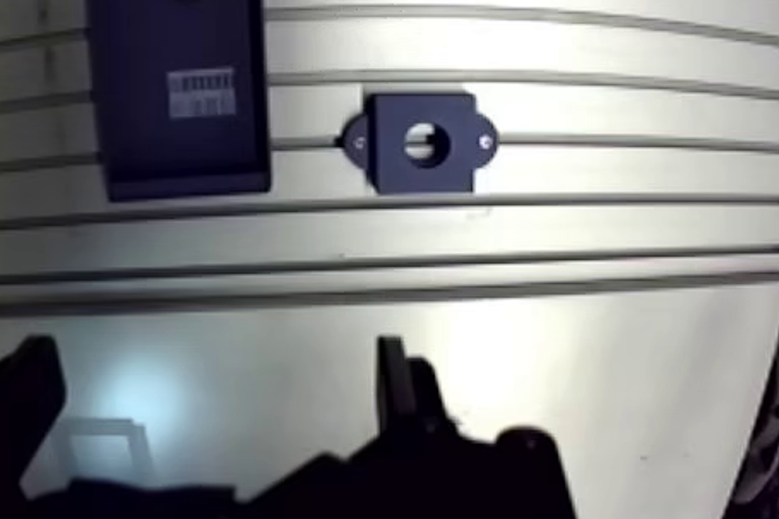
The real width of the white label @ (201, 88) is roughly 0.05 meters.
